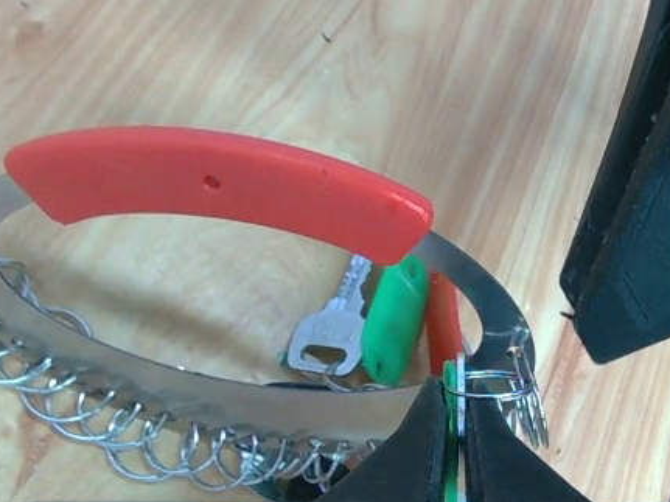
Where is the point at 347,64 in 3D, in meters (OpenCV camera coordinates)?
(0.006, -0.064, 0.240)

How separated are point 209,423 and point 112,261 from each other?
0.177 feet

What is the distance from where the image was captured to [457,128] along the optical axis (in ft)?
0.81

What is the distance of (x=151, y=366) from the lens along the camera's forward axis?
0.18m

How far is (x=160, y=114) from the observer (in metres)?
0.22

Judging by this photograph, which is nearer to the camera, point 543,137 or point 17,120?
point 17,120

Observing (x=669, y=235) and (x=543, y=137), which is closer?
(x=669, y=235)

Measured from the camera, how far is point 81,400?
18.9 centimetres

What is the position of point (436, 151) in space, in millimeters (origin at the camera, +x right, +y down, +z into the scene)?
(37, -35, 241)

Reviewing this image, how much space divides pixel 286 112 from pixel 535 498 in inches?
6.83

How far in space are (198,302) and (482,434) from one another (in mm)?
121

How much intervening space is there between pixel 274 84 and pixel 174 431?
11.3cm

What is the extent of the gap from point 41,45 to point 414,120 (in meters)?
0.12

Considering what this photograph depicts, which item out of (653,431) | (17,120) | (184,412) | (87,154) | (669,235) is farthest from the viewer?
(653,431)

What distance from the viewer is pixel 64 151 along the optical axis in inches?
5.45

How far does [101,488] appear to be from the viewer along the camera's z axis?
0.19 m

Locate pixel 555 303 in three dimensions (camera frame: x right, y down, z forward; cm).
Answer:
(8.2, 1.9, 23.9)

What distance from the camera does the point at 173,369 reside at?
0.584 ft

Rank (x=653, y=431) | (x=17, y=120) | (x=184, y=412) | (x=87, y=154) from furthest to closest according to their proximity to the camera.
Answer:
(x=653, y=431)
(x=17, y=120)
(x=184, y=412)
(x=87, y=154)

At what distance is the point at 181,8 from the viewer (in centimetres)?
22.8

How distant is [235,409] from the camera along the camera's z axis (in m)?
0.18

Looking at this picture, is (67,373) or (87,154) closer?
(87,154)

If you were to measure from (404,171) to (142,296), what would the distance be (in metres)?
0.09
